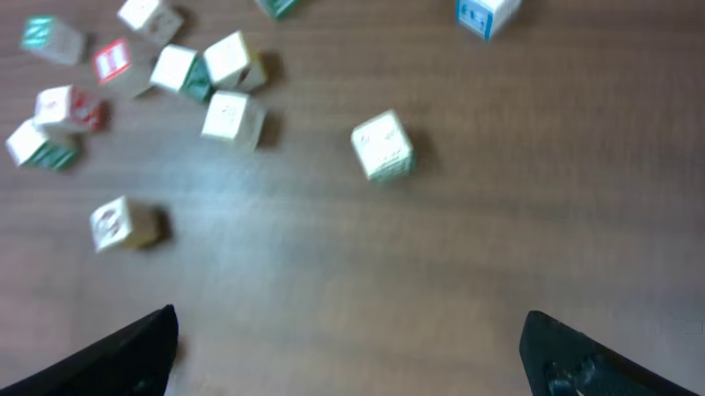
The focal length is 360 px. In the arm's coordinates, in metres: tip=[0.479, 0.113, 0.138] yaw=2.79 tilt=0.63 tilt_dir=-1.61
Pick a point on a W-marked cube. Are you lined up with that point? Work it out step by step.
W-marked cube: at (236, 69)
Where the gripper would land if lowered straight down: (399, 286)
Gap right in the picture ≈ -0.111 m
Gap up in the picture ≈ 0.152 m
Picture right, in the arm's axes = (cos(yaw), sin(yaw)) = (cos(2.79), sin(2.79)) = (-0.939, 0.344)
Picture up, in the arm's axes = (-sin(yaw), cos(yaw)) = (-0.344, -0.939)
Move = gap right · picture right + gap up · picture up = -0.111 · (-0.939, 0.344) + 0.152 · (-0.344, -0.939) = (0.052, -0.181) m
Target = tip + move = (0.479, 0.113) + (0.052, -0.181) = (0.531, -0.068) m
Distance to move = √(0.052² + (-0.181)²) = 0.188 m
Lined up (within 0.02 m)? 0.188 ≥ 0.02, so no
